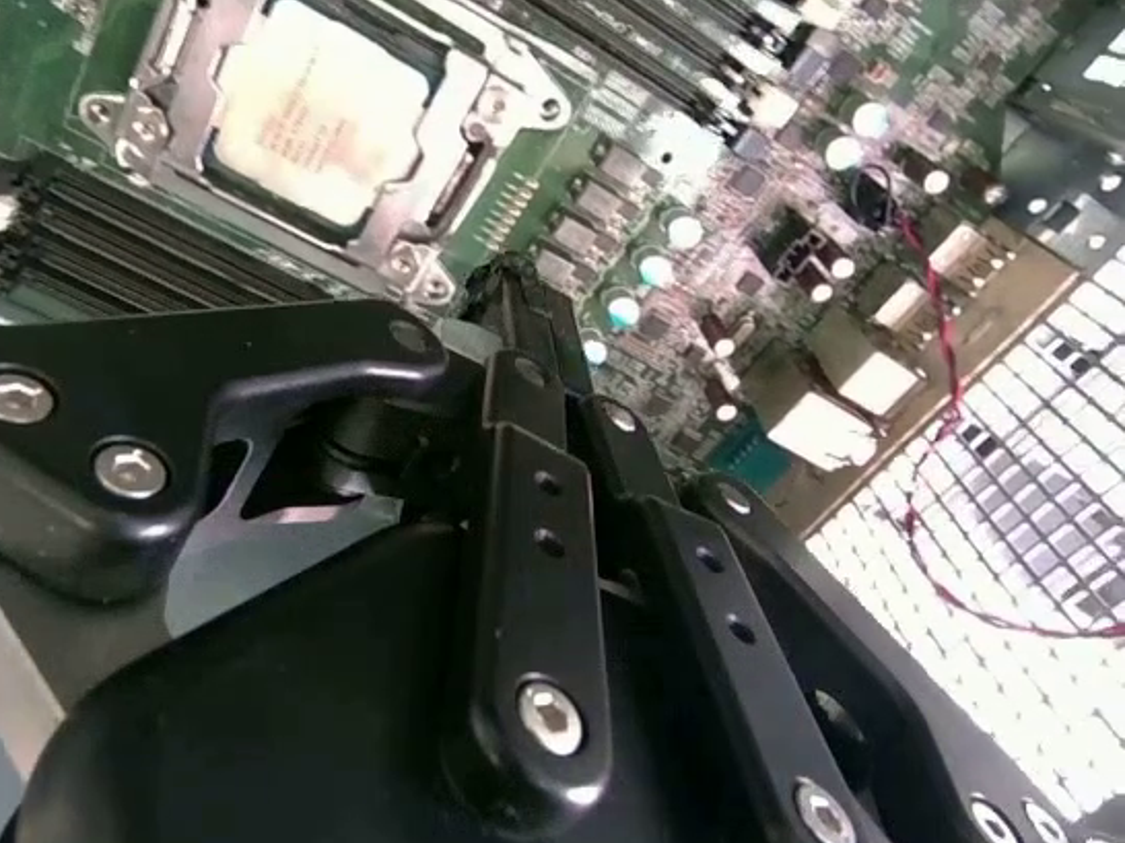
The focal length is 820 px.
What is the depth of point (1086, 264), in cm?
18.3
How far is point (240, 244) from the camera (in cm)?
21.7
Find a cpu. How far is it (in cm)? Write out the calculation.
Location: (324, 106)
Opposite edges: (223, 61), (411, 168)
Size in the image = √((411 − 223)² + (168 − 61)²) = 216 px
Actual size ≈ 4.9 cm
Distance from the camera = focal length × actual size ÷ size in the image = 820 × 4.9 ÷ 216 = 18.6 cm
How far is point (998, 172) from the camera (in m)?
0.205
